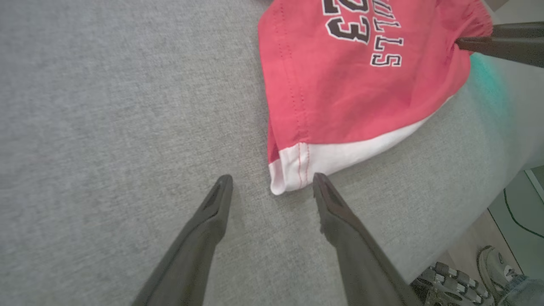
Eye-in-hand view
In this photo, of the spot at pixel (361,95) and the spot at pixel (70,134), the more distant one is the spot at pixel (361,95).
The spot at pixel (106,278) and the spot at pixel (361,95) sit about 15.5 centimetres from each other.
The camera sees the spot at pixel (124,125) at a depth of 9.8 centimetres.
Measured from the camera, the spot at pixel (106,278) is 8.2 centimetres away.
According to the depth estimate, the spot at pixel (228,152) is 11.1 centimetres from the camera.
